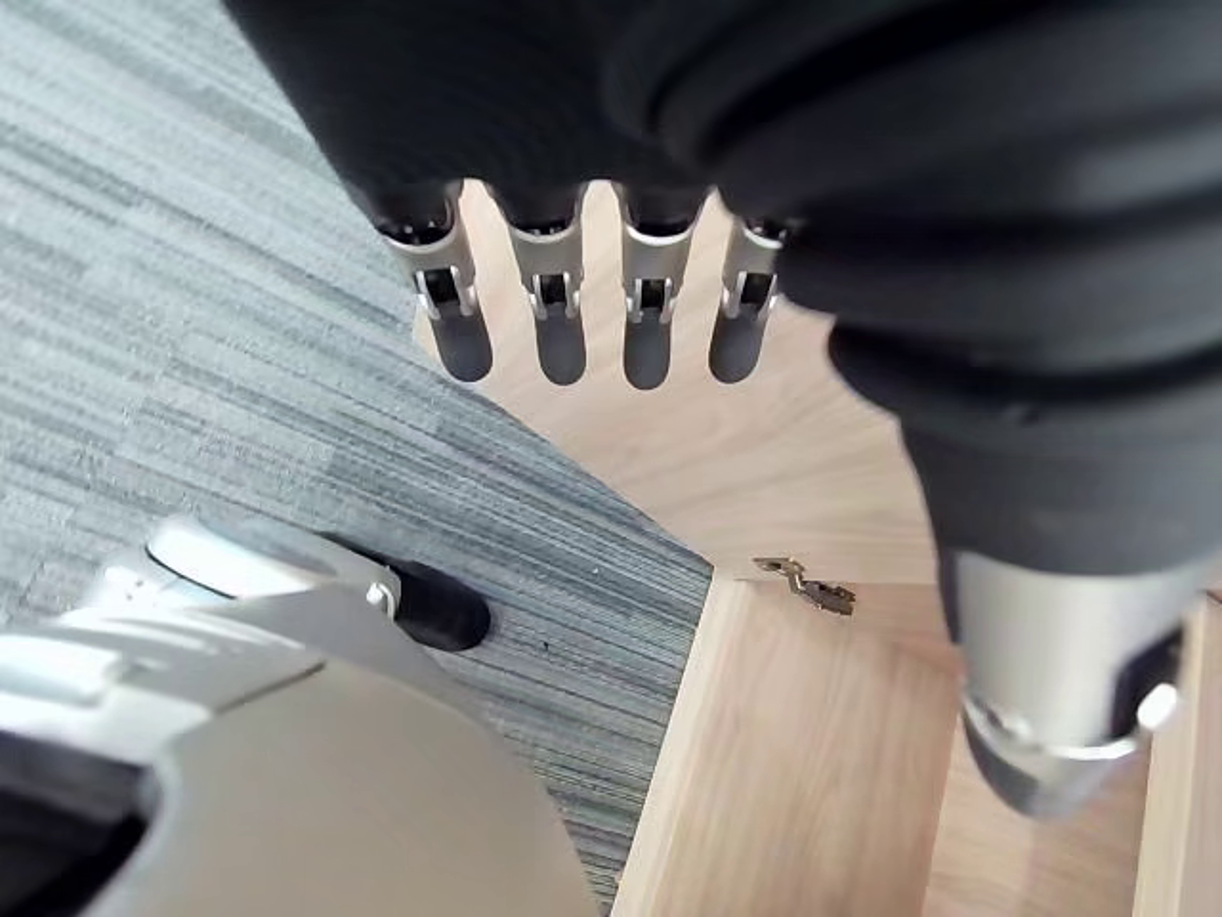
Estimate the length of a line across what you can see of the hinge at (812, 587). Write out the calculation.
Physical size ≈ 10.2 cm
Opposite edges: (760, 558), (852, 609)
Apparent size = √((852 - 760)² + (609 - 558)²) = 105 px
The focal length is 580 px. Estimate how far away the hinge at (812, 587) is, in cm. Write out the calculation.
Depth = focal length × physical size / apparent size = 580 × 10.2 / 105 = 56.3 cm
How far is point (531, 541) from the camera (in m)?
0.623
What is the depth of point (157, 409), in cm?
50.8
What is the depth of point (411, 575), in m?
0.568
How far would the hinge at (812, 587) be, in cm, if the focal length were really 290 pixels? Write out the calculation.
Depth = focal length × physical size / apparent size = 290 × 10.2 / 105 = 28.2 cm
